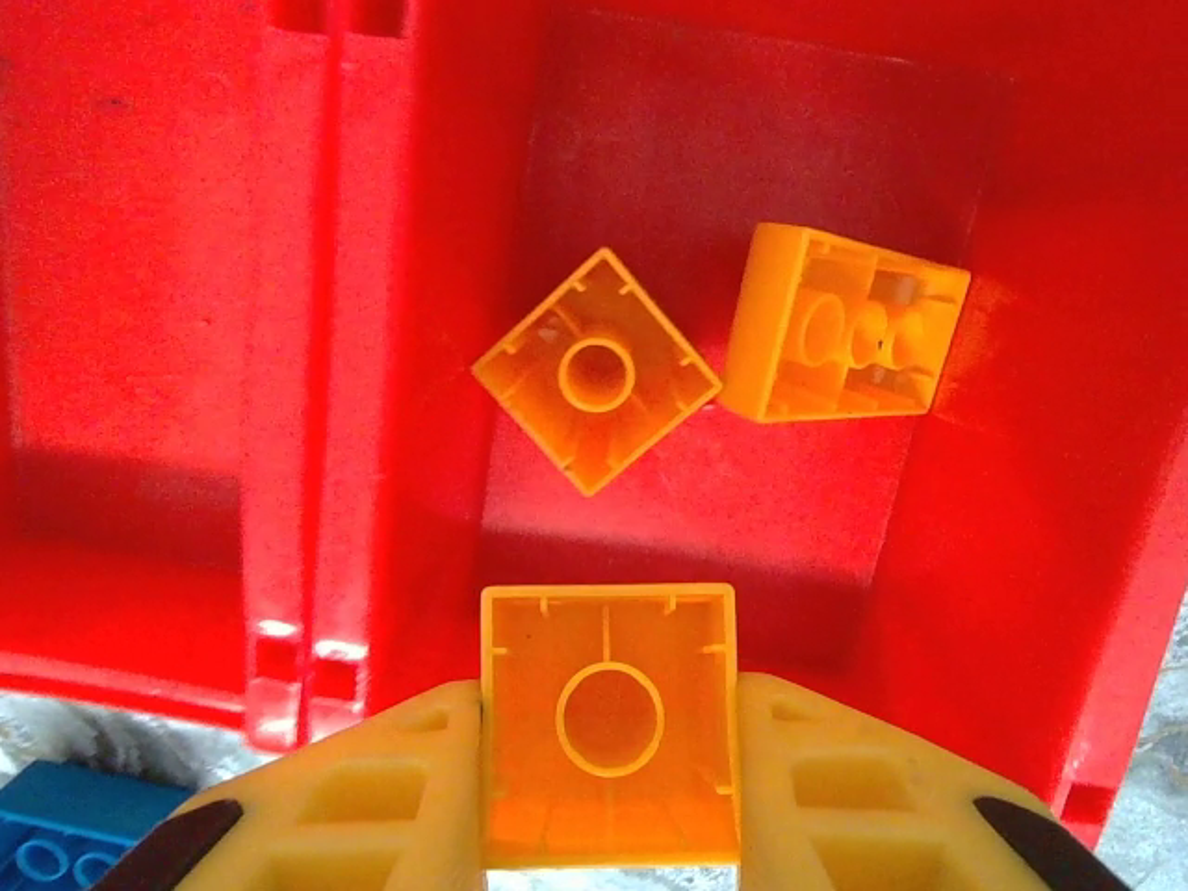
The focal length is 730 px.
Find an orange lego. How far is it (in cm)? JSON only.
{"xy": [596, 372], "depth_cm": 13.7}
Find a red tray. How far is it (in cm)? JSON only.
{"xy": [283, 208], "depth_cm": 8.8}
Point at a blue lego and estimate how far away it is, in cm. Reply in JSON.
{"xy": [71, 817], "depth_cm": 19.4}
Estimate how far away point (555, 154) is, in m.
0.157
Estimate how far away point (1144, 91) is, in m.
0.108
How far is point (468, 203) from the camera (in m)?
0.118
